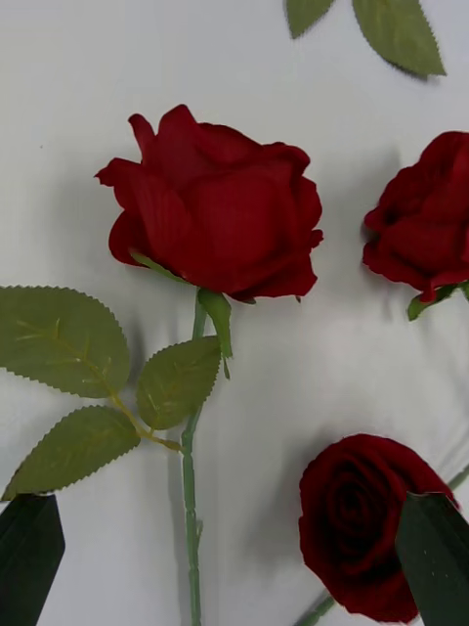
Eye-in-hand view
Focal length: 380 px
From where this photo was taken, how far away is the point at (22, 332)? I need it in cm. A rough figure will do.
16 cm
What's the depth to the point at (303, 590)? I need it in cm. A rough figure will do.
23 cm
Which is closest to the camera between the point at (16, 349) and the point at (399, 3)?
the point at (16, 349)
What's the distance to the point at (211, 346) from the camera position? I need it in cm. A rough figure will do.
18 cm
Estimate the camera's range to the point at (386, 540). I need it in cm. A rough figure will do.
17 cm
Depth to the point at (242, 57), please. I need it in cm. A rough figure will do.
19 cm
